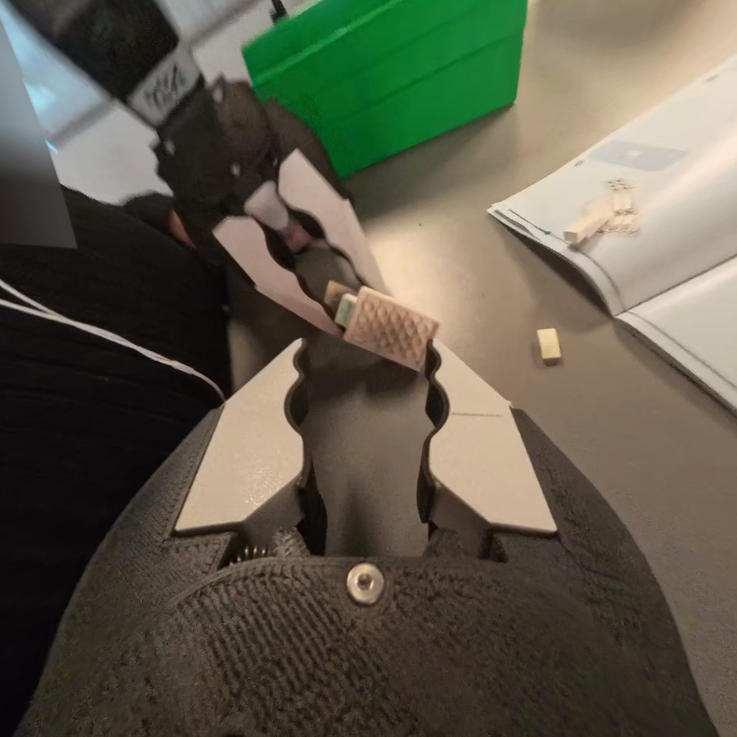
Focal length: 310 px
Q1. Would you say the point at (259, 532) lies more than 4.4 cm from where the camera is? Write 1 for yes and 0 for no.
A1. 1

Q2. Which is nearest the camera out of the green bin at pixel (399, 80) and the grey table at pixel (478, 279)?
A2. The grey table.

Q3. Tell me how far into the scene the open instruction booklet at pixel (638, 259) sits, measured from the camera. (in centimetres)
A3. 15.1 cm.

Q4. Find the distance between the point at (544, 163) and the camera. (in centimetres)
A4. 23.2 cm.

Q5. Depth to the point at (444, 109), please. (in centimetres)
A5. 28.6 cm.

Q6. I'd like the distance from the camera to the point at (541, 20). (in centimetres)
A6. 35.3 cm.

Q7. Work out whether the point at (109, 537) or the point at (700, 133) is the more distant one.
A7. The point at (700, 133).

